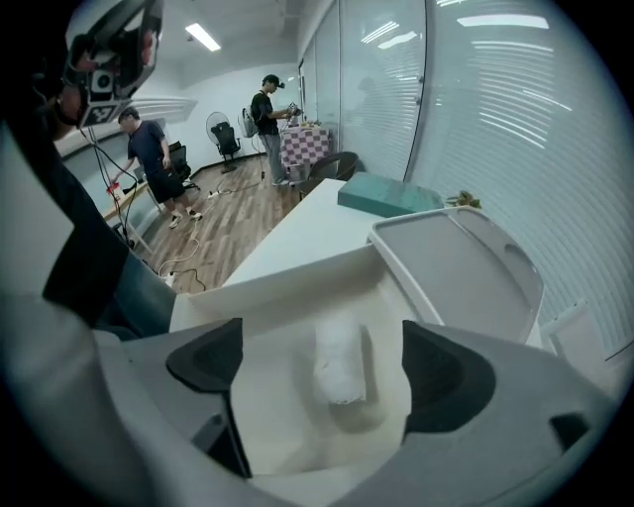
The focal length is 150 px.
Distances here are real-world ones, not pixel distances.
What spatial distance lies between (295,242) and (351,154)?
1240 millimetres

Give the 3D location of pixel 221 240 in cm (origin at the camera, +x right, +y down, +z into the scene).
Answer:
(-106.6, -11.3, 149.0)

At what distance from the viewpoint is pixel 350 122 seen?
108.7 cm

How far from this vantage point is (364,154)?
3.506 ft

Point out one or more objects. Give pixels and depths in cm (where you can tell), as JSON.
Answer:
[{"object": "open white box", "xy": [288, 281], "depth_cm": 16.3}, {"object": "white roll", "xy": [339, 366]}]

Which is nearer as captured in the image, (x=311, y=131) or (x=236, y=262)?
(x=236, y=262)

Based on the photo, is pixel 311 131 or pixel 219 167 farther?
pixel 219 167

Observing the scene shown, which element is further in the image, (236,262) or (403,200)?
(236,262)

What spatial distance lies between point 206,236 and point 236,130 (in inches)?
157.16

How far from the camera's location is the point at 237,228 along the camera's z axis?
5.328 ft

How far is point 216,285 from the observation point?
1.100m

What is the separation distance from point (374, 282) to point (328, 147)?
2.044 meters

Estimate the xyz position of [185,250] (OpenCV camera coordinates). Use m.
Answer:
(-1.528, -0.003, 1.405)

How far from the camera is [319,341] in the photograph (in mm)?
163

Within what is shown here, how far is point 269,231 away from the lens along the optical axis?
1.571 metres

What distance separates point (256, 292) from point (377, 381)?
170 millimetres

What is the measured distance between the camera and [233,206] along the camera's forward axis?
1985 millimetres

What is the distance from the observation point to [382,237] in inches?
6.10
